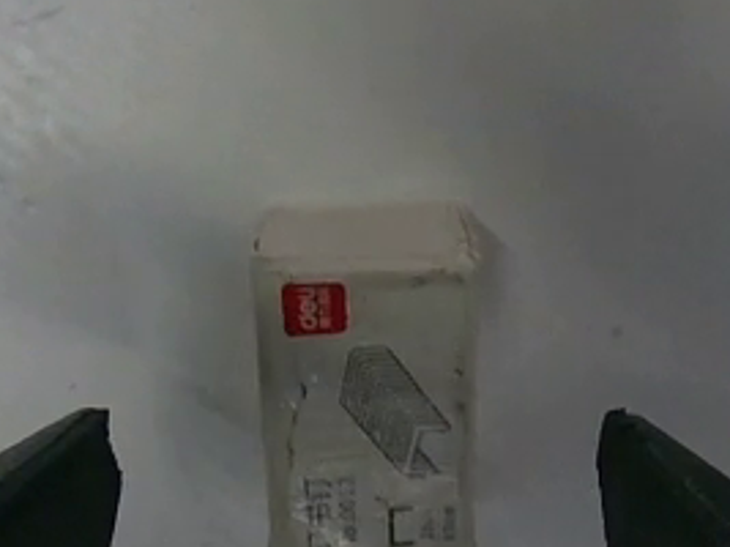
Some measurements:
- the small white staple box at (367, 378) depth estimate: 5.9 inches
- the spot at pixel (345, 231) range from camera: 5.8 inches
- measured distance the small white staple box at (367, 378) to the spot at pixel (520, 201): 1.3 inches
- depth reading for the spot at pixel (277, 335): 5.7 inches
